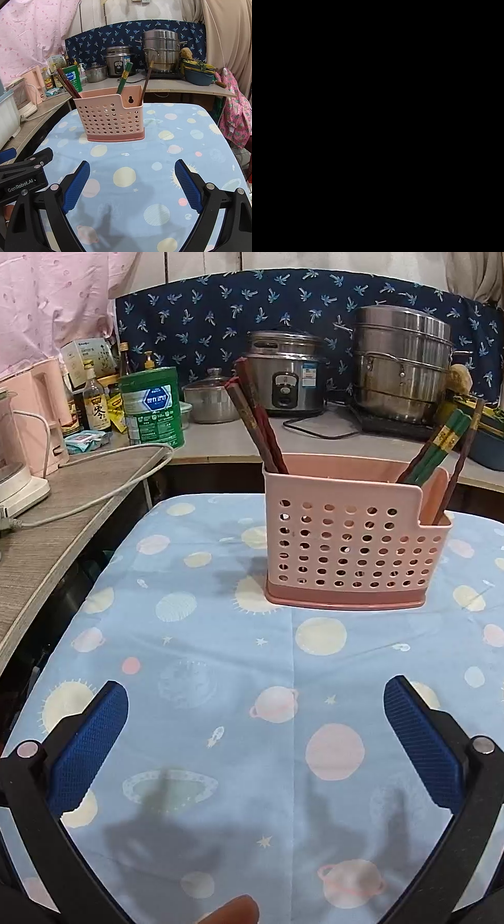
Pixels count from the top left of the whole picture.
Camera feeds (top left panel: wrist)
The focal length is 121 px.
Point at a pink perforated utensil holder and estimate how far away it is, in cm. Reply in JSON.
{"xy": [110, 118], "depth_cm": 31.2}
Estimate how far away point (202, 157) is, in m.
0.269
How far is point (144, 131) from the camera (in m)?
0.363
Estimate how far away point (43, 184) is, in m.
0.080
